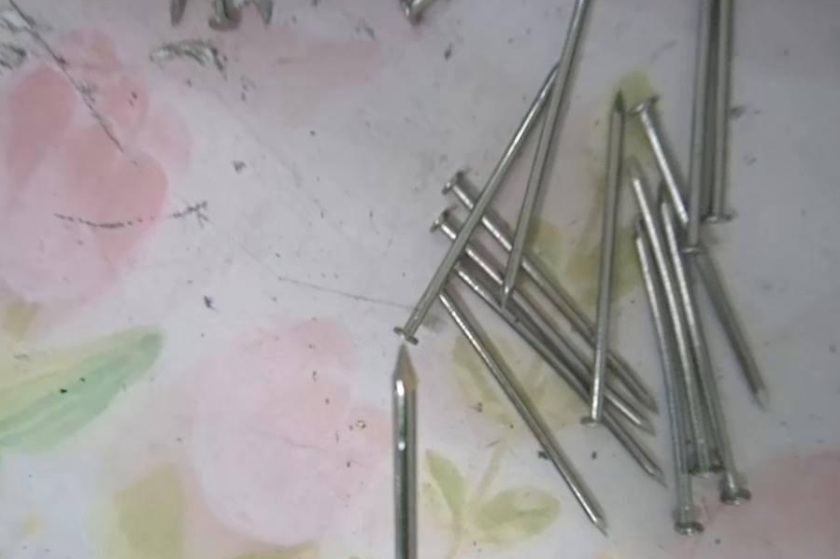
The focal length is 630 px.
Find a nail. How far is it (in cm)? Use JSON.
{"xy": [450, 300], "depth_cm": 16.4}
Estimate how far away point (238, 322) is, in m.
0.176
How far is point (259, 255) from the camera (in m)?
0.172
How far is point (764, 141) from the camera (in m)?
0.146
